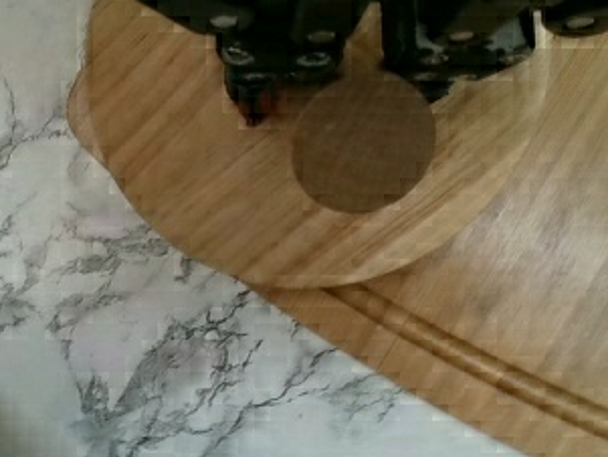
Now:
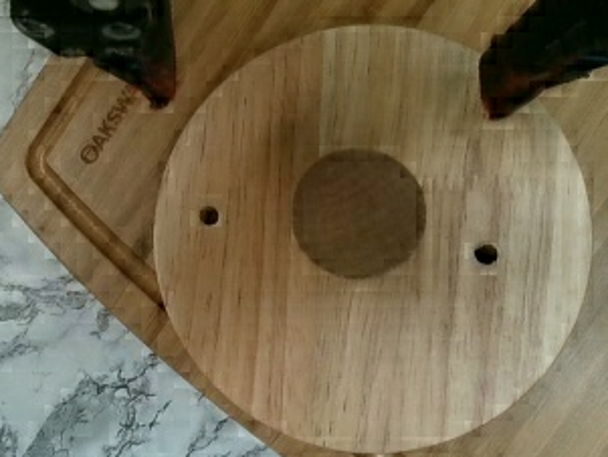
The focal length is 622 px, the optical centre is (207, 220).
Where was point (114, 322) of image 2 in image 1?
[198, 266]
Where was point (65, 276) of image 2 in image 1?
[144, 224]
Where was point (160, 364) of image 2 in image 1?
[249, 304]
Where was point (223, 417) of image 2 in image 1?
[319, 351]
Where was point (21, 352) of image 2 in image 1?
[106, 303]
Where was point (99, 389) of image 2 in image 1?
[189, 333]
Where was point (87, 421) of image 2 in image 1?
[178, 366]
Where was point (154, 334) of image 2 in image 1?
[247, 269]
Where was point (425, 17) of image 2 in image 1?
out of view
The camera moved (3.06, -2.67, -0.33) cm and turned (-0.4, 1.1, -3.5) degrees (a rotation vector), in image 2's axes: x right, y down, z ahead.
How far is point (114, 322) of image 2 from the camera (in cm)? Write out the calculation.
Same point in image 1: (198, 266)
Lens distortion: small
With the camera's turn undone = (198, 266) rotated by (0.4, -1.1, 3.5) degrees = (183, 261)
Parallax in x = 183 - 114 = 69 px
Pixels from centre = 183 - 207 = -24 px
Depth = (focal length · move right - pixels from centre · move ahead) / parallax = (622 · 3.06 - (-24) · (-0.33)) / 69 = (1903.32 - 7.92) / 69 = 1895.4 / 69 = 27.5 cm
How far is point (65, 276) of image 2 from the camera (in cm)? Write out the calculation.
Same point in image 1: (144, 224)
Lens distortion: small
With the camera's turn undone = (144, 224) rotated by (0.4, -1.1, 3.5) degrees = (132, 215)
Parallax in x = 132 - 65 = 67 px
Pixels from centre = 132 - 207 = -75 px
Depth = (focal length · move right - pixels from centre · move ahead) / parallax = (622 · 3.06 - (-75) · (-0.33)) / 67 = (1903.32 - 24.75) / 67 = 1878.57 / 67 = 28.0 cm
